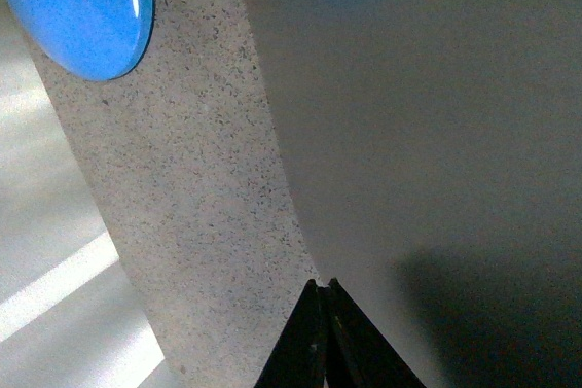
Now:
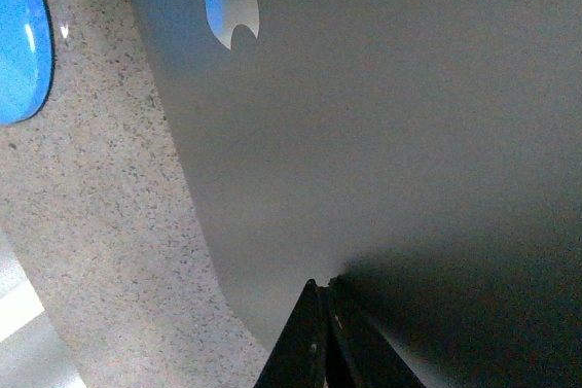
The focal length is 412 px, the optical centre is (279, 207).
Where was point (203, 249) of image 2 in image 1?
[280, 189]
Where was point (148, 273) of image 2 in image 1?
[225, 215]
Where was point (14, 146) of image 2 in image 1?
[107, 102]
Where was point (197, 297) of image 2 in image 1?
[271, 236]
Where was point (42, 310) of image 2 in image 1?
[118, 258]
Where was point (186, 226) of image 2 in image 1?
[266, 168]
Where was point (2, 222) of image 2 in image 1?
[87, 176]
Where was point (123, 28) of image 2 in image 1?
out of view
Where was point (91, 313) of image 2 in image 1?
[165, 258]
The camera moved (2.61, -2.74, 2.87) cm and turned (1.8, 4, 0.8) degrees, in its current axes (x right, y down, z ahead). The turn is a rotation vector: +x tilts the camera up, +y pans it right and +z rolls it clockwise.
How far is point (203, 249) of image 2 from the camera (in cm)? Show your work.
Same point in image 1: (280, 189)
Lens distortion: small
Corrected for the turn = (280, 189) rotated by (-1.8, -4, -0.8) degrees = (251, 202)
Parallax in x = 251 - 203 = 48 px
Pixels from centre = 251 - 279 = -28 px
Depth = (focal length * move right - pixels from centre * move ahead) / parallax = (412 * 2.61 - (-28) * 2.87) / 48 = (1075.32 - (-80.36)) / 48 = 1155.68 / 48 = 24.1 cm
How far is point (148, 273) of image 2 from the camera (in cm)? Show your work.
Same point in image 1: (225, 215)
Lens distortion: small
Corrected for the turn = (225, 215) rotated by (-1.8, -4, -0.8) degrees = (196, 229)
Parallax in x = 196 - 148 = 48 px
Pixels from centre = 196 - 279 = -83 px
Depth = (focal length * move right - pixels from centre * move ahead) / parallax = (412 * 2.61 - (-83) * 2.87) / 48 = (1075.32 - (-238.21)) / 48 = 1313.53 / 48 = 27.4 cm
